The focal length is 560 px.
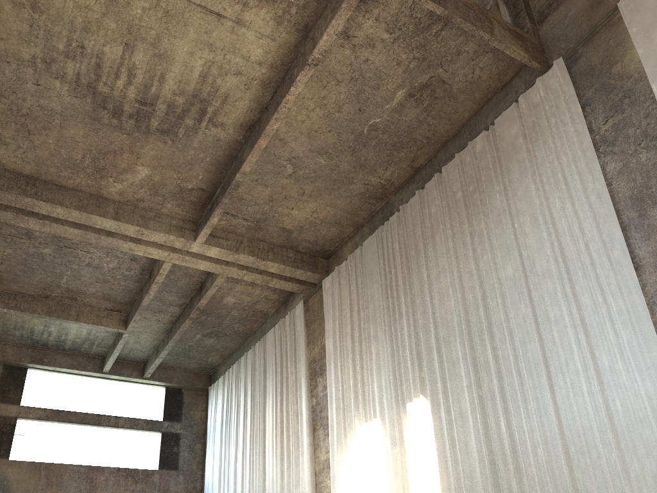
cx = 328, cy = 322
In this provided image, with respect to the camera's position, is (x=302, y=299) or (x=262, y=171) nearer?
(x=262, y=171)

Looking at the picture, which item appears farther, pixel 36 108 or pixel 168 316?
pixel 168 316

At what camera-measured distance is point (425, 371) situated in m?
10.5

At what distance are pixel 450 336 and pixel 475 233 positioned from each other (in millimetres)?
1861

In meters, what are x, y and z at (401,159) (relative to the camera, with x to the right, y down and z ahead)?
(1.52, -3.41, 11.80)

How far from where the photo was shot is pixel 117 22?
8.80m

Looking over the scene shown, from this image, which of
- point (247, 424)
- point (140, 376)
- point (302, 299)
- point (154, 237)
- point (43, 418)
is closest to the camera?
point (154, 237)

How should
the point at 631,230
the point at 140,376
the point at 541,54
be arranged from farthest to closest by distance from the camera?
1. the point at 140,376
2. the point at 541,54
3. the point at 631,230

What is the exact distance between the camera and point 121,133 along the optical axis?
1082 centimetres

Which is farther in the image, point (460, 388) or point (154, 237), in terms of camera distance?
point (154, 237)

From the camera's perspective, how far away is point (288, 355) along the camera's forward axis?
1576cm

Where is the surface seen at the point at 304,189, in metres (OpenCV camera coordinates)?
(-0.53, -2.96, 12.50)

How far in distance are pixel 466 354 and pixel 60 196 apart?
29.4 feet

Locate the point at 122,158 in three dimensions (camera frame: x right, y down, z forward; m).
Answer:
(-4.17, -3.32, 11.43)

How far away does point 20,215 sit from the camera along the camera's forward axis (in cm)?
1204

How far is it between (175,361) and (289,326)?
22.3 feet

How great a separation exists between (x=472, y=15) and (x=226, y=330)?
12.5 meters

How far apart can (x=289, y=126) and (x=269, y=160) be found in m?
1.02

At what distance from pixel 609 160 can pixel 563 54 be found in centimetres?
236

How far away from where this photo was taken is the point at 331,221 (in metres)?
13.6

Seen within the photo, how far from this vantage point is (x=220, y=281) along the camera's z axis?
14816mm

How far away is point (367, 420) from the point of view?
38.5 ft

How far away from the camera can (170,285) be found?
15.9 metres
